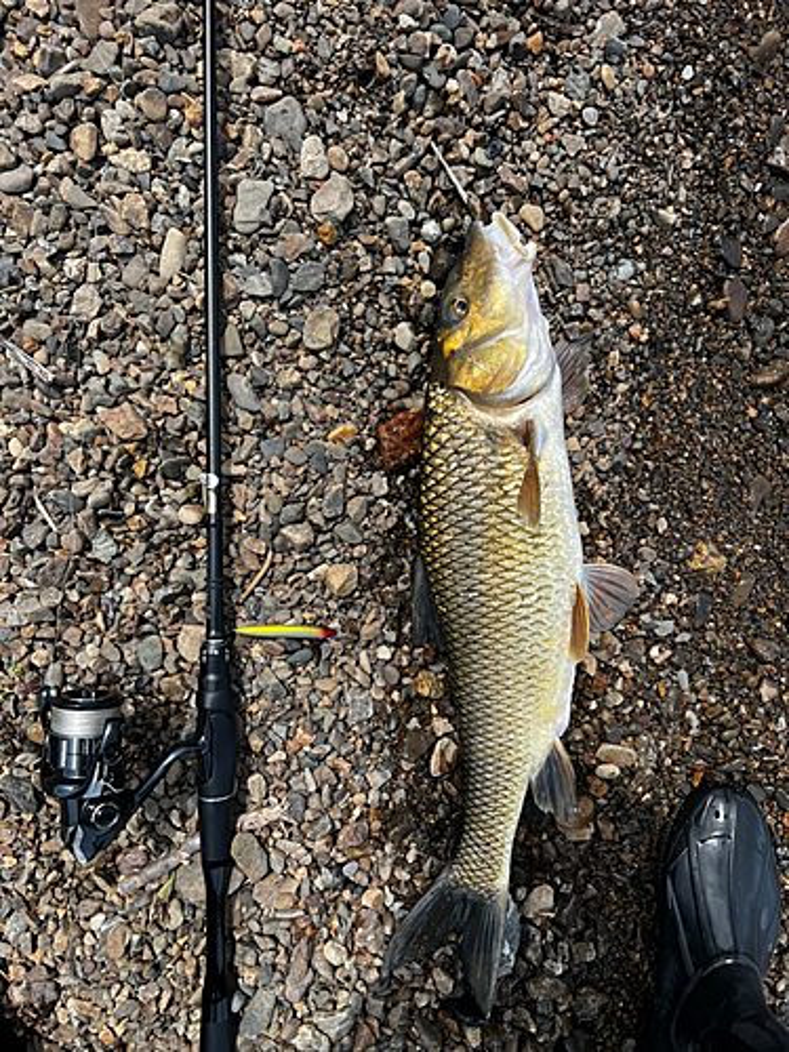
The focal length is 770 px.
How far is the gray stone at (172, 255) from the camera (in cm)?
56.3
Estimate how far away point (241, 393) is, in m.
0.569
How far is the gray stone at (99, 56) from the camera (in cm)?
55.5
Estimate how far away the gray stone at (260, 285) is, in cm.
56.7
